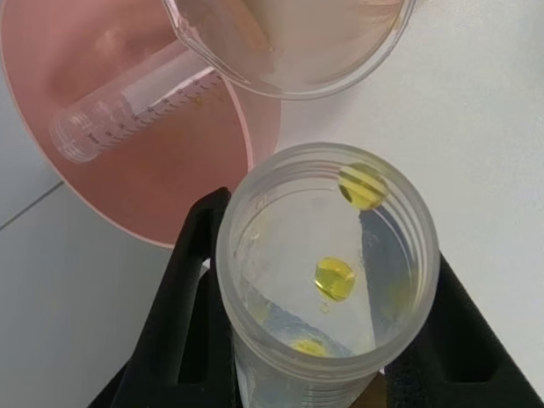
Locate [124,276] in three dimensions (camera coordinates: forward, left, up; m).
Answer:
(0.662, 0.175, -0.086)

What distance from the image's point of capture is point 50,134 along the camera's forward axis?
0.303m

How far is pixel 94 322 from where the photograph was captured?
646 millimetres

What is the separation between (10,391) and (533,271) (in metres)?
0.490

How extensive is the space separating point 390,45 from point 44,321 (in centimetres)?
50.4

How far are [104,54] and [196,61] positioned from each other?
67 millimetres

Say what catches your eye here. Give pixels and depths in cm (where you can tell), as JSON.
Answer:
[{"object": "beaker", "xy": [294, 22]}, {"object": "clear tube", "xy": [136, 110]}, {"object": "bowl", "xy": [92, 32], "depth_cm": 29.9}]

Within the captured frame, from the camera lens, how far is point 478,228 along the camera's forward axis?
29.5 centimetres

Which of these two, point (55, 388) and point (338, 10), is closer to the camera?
point (338, 10)

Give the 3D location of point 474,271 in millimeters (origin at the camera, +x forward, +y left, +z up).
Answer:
(312, -111, -37)

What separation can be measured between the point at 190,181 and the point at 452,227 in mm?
146

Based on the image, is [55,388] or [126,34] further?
[55,388]

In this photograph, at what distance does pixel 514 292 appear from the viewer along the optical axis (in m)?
0.307

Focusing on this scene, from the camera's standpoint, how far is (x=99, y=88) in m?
0.296

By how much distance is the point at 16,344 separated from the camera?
0.521m

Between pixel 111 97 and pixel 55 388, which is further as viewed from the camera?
pixel 55 388

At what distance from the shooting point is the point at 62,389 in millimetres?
645

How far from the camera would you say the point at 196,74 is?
0.276m
